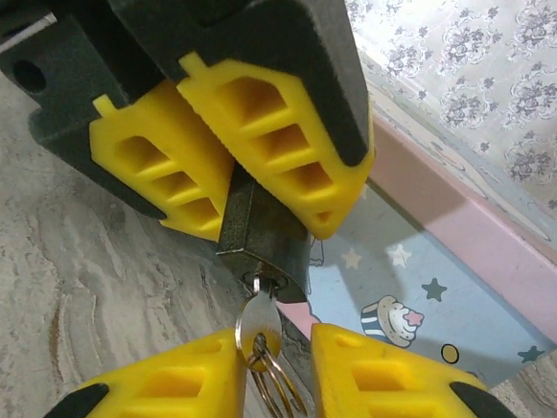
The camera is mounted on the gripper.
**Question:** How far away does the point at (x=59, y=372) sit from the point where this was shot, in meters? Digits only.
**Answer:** 0.109

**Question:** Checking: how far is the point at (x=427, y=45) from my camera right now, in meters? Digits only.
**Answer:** 0.495

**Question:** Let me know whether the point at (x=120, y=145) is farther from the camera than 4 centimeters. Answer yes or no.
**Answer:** yes

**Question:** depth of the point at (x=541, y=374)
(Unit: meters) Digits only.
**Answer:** 0.236

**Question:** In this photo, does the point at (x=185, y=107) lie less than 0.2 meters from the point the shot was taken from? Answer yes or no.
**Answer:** yes

